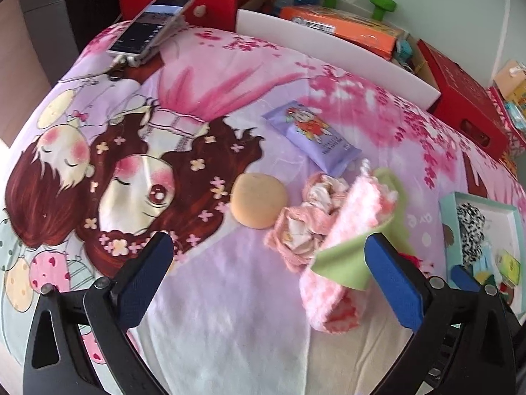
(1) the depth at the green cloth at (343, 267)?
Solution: 13.7 cm.
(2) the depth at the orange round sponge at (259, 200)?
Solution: 18.8 cm.
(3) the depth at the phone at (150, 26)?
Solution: 26.4 cm.
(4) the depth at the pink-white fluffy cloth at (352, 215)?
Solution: 14.9 cm.
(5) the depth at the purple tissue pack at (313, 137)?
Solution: 22.5 cm.
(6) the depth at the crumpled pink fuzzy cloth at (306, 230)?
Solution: 17.8 cm.
